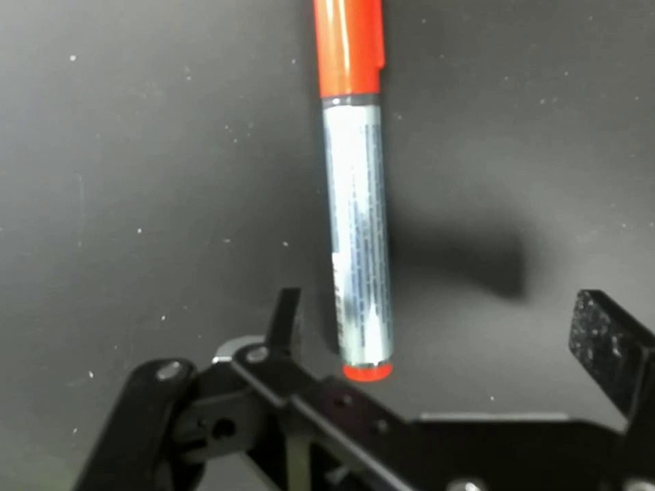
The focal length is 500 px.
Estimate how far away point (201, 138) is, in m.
0.165
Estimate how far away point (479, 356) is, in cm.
19.2
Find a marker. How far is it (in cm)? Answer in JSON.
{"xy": [355, 204], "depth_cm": 16.1}
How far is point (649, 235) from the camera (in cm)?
18.4
